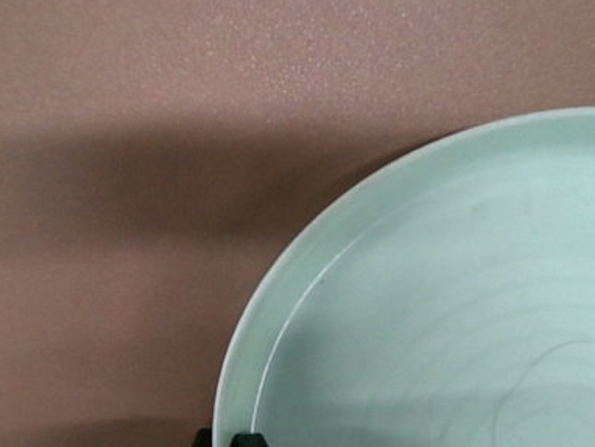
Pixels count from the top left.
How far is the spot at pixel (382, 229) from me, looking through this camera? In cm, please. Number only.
14.7
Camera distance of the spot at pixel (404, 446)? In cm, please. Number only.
15.5
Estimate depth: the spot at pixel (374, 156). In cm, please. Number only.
14.5
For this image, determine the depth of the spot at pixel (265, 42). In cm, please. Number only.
13.9
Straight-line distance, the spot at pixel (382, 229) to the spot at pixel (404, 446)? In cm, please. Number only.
5.7
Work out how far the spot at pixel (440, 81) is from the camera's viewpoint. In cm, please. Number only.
14.2
